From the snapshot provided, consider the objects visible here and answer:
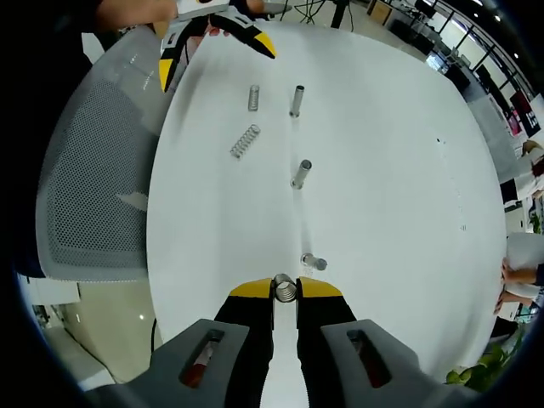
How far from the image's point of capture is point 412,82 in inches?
13.75

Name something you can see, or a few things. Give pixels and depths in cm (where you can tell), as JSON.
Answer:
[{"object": "mesh chair", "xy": [102, 171]}, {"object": "held spring", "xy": [284, 291], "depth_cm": 11.2}]

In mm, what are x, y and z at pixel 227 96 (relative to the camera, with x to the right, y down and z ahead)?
(-88, -176, 259)

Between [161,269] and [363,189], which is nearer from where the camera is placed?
[161,269]

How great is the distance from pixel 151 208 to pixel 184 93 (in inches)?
8.65

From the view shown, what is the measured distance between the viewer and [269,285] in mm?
99

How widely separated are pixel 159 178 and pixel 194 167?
0.190 feet

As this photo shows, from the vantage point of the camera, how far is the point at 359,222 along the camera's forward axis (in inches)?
8.74

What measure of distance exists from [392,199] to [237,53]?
1.421 feet

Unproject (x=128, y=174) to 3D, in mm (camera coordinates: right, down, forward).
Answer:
(-229, -40, 200)

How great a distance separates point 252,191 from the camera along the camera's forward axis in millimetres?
221

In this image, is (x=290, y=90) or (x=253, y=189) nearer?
(x=253, y=189)

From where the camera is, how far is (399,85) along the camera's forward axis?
12.83 inches

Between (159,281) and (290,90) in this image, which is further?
(290,90)

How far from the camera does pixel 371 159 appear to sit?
249 mm

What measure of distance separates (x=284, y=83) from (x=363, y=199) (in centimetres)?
23.9

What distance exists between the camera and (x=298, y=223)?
8.49 inches

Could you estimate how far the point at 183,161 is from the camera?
224 millimetres
